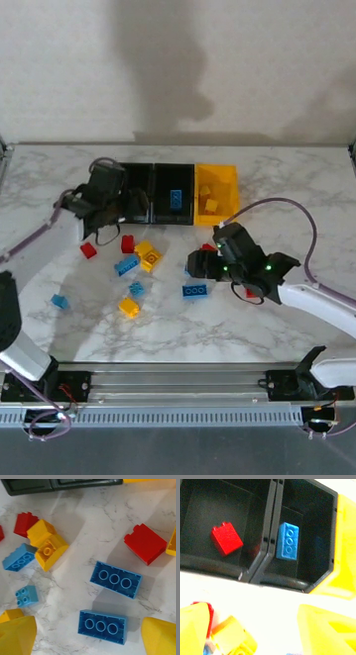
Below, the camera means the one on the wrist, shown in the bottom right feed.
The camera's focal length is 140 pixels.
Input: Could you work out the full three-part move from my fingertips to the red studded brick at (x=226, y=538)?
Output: left 4.0 centimetres; up 0.4 centimetres; forward 13.3 centimetres
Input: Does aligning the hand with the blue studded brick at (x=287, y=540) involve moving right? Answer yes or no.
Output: yes
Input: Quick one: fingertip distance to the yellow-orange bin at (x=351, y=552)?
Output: 31.0 centimetres
